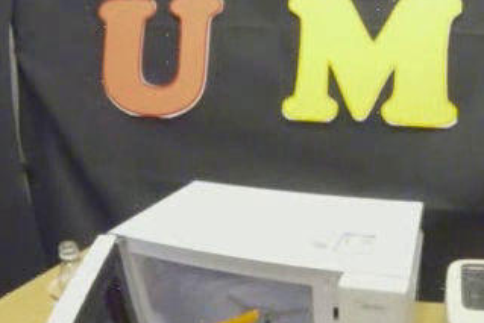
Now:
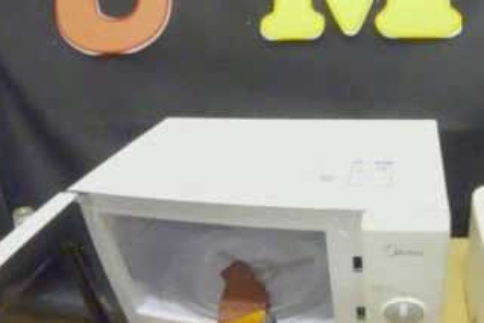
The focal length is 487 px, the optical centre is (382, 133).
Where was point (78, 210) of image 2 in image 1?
[115, 249]
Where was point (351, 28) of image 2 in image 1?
[360, 114]
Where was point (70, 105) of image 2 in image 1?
[110, 159]
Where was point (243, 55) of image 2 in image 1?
[265, 131]
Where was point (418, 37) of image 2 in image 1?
[417, 126]
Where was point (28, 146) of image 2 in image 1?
[68, 189]
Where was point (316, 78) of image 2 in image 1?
[326, 156]
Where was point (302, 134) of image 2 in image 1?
[306, 205]
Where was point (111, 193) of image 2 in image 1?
[142, 238]
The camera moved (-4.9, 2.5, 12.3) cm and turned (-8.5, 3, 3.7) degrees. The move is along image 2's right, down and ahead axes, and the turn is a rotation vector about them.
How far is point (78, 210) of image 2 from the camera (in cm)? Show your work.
Match in image 1: (115, 249)
Lens distortion: too large to triangulate
Estimated depth ~ 45.2 cm
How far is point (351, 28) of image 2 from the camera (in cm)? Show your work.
Match in image 1: (360, 114)
Lens distortion: too large to triangulate
Estimated depth ~ 85.8 cm
